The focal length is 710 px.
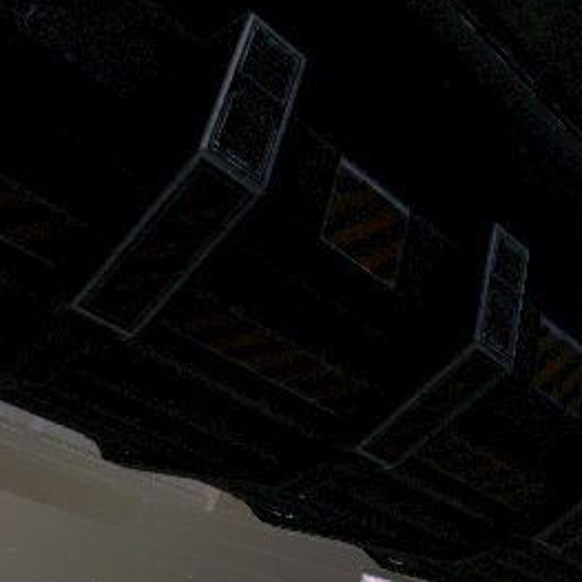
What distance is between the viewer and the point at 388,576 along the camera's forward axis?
82.9ft

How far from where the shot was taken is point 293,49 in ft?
7.30

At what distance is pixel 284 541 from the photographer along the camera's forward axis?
101 feet

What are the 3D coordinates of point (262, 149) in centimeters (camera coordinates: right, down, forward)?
(-10, -43, 209)

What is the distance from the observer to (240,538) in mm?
32873

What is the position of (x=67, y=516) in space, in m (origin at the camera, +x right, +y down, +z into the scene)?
(-14.57, 14.30, 44.93)

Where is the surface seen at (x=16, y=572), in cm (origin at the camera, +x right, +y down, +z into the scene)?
(-1849, 1850, 4647)

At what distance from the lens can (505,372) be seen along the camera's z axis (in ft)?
9.34

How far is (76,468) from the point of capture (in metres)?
37.4

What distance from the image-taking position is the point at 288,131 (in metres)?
2.35

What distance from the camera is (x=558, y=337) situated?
11.0ft

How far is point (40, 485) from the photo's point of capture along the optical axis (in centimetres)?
3647
